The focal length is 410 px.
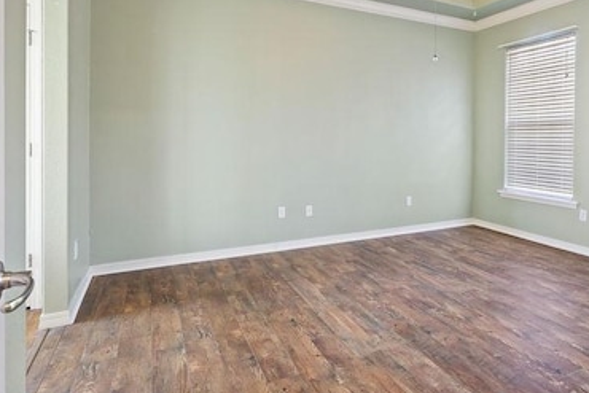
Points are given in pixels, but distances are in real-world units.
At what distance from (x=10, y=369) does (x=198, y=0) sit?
312 centimetres

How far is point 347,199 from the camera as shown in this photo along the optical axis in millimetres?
4540

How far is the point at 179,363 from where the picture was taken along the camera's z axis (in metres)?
2.39

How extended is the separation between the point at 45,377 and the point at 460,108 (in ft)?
15.4

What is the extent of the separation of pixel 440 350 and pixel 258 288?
1.51 metres

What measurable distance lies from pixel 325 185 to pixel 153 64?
6.59 feet

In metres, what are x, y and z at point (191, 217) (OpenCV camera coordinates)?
(-0.89, 0.16, 4.01)

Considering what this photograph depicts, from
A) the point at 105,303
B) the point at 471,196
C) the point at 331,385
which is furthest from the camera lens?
the point at 471,196

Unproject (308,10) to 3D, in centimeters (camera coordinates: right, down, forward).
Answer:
(15, -196, 409)

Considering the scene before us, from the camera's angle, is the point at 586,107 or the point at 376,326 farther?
the point at 586,107

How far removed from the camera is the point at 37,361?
8.19ft

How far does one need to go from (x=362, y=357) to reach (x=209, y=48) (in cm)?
296

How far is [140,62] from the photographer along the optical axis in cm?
369

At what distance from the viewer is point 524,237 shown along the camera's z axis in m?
4.38

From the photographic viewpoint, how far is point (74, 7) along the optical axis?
111 inches

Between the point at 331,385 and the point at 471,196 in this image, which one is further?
the point at 471,196

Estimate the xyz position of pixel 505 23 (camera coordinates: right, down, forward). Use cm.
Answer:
(255, -210, 436)

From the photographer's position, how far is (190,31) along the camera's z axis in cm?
377

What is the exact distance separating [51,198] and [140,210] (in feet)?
3.54

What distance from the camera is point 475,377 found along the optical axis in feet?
6.68

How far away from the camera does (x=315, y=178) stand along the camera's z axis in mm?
4380

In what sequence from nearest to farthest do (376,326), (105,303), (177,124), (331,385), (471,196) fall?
(331,385), (376,326), (105,303), (177,124), (471,196)

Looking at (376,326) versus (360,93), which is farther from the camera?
(360,93)
